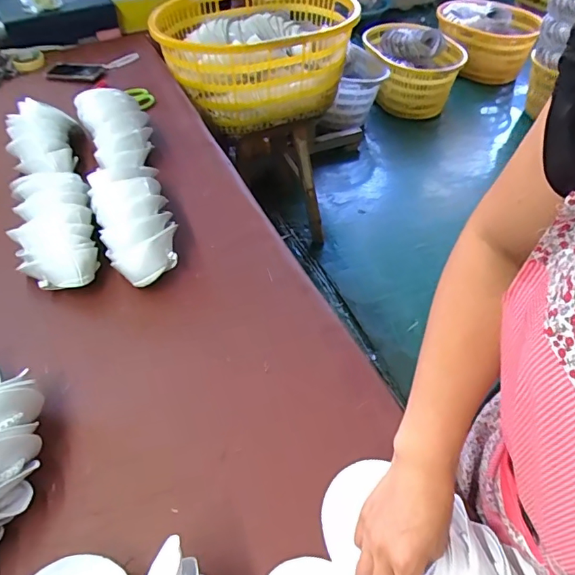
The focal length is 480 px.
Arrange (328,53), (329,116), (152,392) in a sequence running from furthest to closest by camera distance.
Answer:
(329,116)
(328,53)
(152,392)

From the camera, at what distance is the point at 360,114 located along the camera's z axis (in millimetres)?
2139

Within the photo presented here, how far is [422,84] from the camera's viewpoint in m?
2.12

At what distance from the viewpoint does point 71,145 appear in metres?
1.06

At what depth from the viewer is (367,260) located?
1.76 m

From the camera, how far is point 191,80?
1394 mm

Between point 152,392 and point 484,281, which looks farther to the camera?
point 152,392

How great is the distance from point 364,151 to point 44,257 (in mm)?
1687

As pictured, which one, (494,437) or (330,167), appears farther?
(330,167)

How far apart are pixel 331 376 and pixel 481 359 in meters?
0.30

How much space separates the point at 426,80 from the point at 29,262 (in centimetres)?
187.2

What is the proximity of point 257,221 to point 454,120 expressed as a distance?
175.3 cm

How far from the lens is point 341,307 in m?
1.65

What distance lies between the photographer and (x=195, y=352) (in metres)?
0.72

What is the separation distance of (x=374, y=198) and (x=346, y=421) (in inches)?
56.90

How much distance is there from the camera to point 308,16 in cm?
149.0

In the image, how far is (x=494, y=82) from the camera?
231.1 cm

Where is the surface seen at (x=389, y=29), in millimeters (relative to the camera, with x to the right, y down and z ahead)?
(476, -1197, 2237)

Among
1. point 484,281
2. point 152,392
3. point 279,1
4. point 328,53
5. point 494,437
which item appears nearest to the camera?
point 484,281

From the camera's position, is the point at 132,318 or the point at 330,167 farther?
the point at 330,167

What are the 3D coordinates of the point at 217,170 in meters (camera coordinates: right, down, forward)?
(-0.146, -0.245, 1.009)

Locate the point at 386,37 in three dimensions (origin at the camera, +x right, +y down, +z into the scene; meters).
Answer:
(0.452, -1.148, 2.207)

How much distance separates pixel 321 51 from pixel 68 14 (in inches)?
33.06
